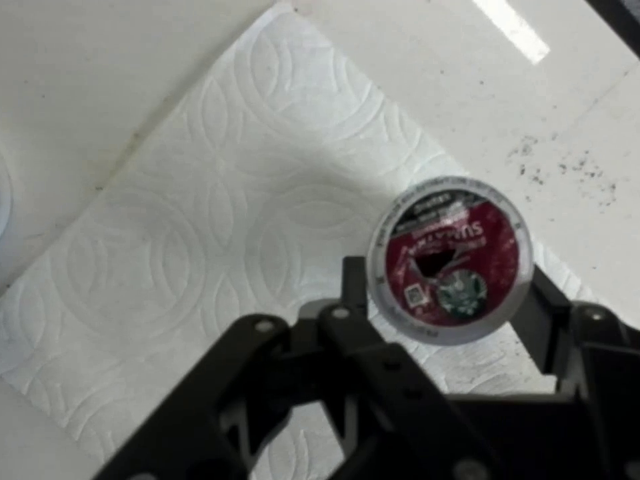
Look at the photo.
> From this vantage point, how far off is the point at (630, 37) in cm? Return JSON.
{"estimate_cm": 50.7}
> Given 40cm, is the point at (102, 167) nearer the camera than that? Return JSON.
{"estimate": true}
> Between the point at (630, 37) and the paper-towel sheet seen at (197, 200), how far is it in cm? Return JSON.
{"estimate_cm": 53.2}
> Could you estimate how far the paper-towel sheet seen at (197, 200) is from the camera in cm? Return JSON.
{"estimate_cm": 19.3}
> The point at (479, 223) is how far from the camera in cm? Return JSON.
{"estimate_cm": 14.4}
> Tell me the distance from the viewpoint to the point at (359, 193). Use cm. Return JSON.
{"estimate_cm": 19.0}
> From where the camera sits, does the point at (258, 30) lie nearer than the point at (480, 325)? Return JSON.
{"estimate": false}
